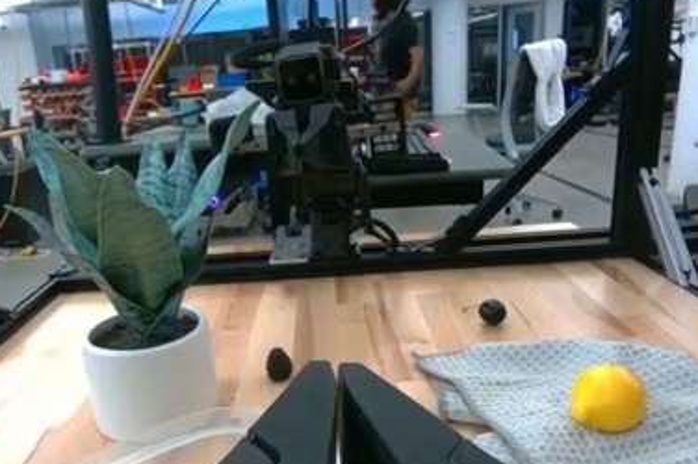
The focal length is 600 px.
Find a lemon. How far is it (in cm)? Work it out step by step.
Position in the image: (606, 407)
Endpoints: (608, 364), (608, 431)
Span in pixels = 431 - 364 = 67 px
True span: about 4.1 cm
Depth = focal length * true span / span in pixels = 600 * 4.1 / 67 = 36.7 cm
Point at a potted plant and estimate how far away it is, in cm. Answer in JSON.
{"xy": [136, 247], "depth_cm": 38.5}
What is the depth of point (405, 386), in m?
0.47
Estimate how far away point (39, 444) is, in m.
0.43
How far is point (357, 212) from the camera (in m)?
0.74
